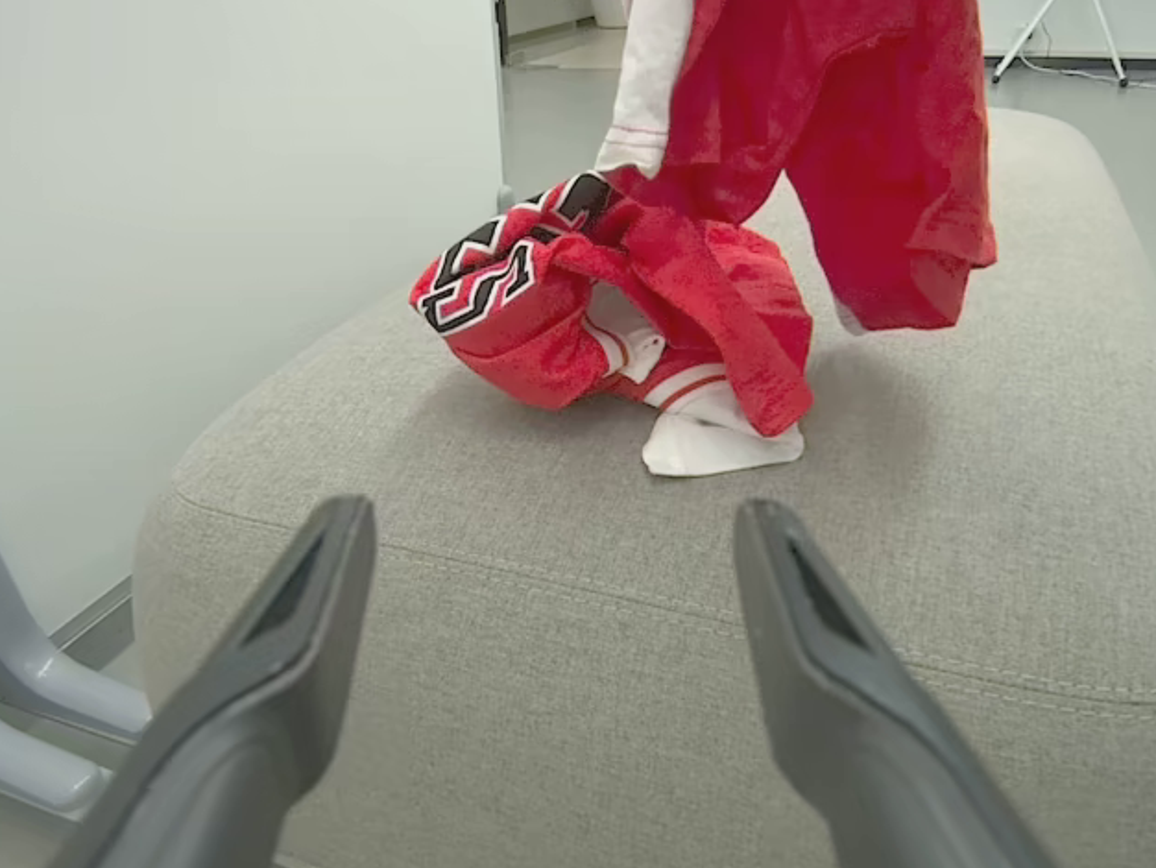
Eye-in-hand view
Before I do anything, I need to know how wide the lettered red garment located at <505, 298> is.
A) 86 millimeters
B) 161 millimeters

A

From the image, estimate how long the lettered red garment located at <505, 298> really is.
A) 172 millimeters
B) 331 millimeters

A

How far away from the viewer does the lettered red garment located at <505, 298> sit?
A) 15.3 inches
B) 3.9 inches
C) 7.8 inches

A

